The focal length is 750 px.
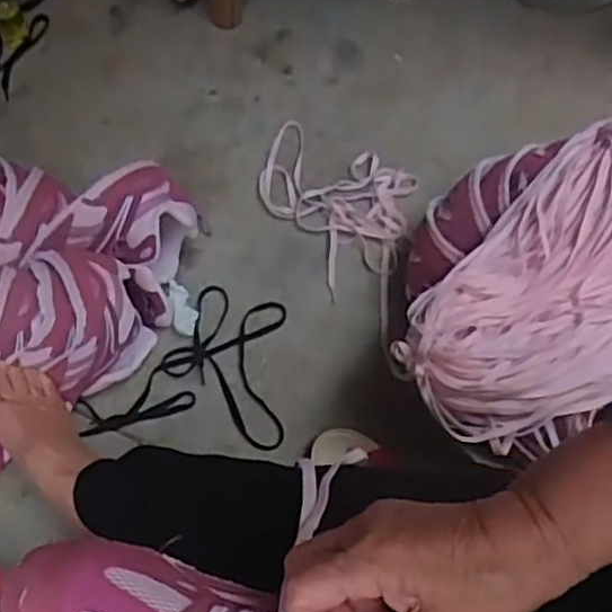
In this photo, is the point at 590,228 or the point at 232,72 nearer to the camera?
the point at 590,228

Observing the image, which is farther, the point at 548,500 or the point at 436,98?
the point at 436,98

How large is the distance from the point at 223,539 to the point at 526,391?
29.0 cm

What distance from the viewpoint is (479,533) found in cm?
30.3

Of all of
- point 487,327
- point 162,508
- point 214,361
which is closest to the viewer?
point 162,508

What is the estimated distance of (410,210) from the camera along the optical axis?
0.980m

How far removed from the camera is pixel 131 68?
985 millimetres

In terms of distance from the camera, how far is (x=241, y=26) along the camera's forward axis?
3.479 ft

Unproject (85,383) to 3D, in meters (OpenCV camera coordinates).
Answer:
(-0.236, 0.083, 0.783)

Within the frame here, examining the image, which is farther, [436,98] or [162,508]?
[436,98]

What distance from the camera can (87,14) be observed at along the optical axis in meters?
1.087

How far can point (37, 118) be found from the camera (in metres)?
0.977

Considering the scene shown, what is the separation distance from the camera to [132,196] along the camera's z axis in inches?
31.57

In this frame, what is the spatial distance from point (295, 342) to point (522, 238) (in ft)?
0.891

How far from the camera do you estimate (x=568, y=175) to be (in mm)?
774

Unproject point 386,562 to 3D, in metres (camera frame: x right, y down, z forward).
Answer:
(0.033, 0.104, 0.295)

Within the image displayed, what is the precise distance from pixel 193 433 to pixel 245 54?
0.533 m

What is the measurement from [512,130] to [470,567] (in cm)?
96.4

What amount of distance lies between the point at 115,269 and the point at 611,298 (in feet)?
1.563

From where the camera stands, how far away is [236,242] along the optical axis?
3.072 feet

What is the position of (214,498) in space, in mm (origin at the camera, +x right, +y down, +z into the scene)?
(-74, 155, 585)

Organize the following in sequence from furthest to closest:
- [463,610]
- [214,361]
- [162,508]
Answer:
[214,361] → [162,508] → [463,610]

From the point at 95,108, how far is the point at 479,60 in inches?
20.69
